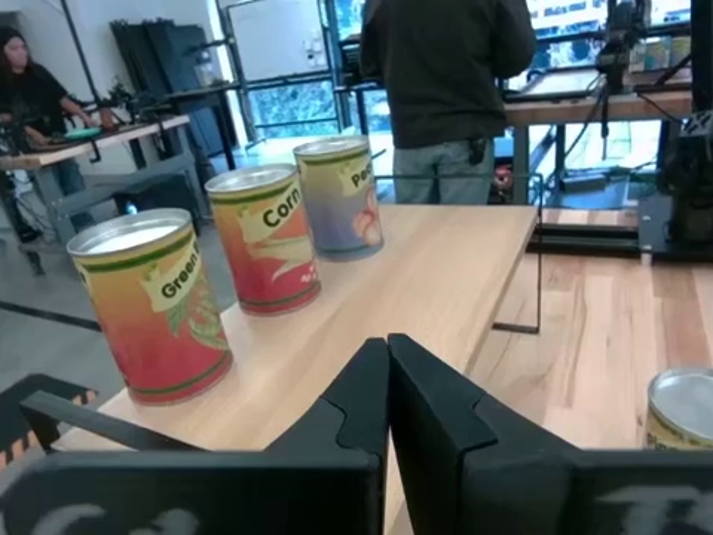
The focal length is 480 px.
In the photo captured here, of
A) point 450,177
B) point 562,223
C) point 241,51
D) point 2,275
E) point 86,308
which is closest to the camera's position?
point 562,223

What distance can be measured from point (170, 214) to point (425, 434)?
0.25 m

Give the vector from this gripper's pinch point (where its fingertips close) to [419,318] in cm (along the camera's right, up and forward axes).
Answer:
(3.6, -1.4, 21.3)

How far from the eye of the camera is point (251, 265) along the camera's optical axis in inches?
13.44

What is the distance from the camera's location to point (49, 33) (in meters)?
3.87

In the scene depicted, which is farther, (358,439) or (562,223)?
(562,223)

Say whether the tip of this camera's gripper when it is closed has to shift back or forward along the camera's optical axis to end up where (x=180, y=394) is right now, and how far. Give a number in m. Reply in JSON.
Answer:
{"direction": "forward", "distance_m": 0.165}

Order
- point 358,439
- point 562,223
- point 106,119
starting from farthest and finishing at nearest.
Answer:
point 106,119, point 562,223, point 358,439

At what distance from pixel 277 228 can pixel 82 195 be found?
319.4 cm

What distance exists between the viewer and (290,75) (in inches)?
186.89

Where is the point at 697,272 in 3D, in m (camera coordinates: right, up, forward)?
(0.424, -0.007, 0.609)

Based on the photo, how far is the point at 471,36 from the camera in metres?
1.29

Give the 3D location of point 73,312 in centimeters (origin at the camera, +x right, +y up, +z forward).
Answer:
(-165.0, -26.4, 272.4)

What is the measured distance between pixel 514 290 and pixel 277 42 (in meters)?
4.73

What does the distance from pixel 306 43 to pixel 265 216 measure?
4.76m

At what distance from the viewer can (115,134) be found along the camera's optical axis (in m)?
3.02

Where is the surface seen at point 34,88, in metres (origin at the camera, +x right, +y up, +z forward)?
(-2.062, 1.147, 2.988)

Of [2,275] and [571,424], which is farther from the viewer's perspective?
[2,275]

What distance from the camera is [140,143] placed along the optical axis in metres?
3.48

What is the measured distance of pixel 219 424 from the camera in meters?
0.25

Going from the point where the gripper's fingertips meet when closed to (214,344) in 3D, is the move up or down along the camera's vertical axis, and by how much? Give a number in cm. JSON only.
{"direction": "down", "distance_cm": 2.5}

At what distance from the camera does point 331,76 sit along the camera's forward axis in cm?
457.2

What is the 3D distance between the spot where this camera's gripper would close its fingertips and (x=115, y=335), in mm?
203

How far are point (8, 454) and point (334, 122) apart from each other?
152.74 inches

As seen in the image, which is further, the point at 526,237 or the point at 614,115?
the point at 614,115

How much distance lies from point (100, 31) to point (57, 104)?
1621 mm

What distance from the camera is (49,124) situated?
2982mm
